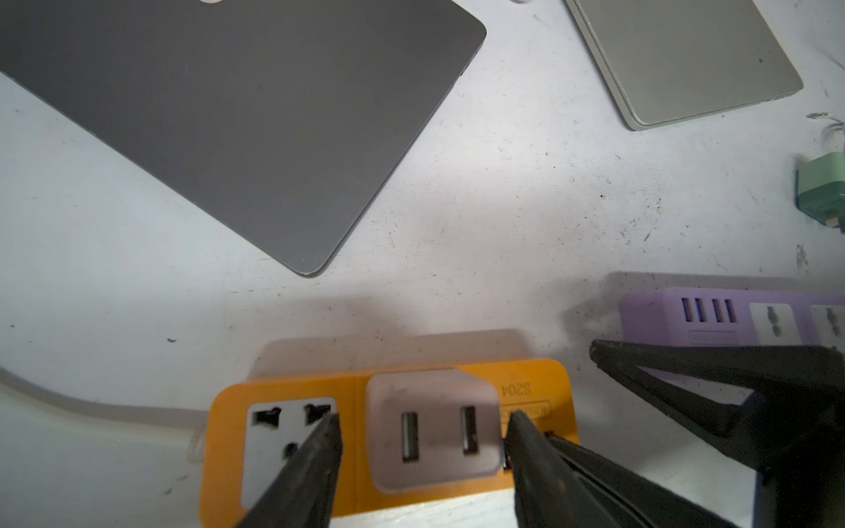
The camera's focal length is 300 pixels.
Counting only the direction the gripper points, the purple power strip is ahead of the jaw tips by 0.07 m.
The TCP must translate sideways to align with the purple power strip, by 0.14 m to the right.
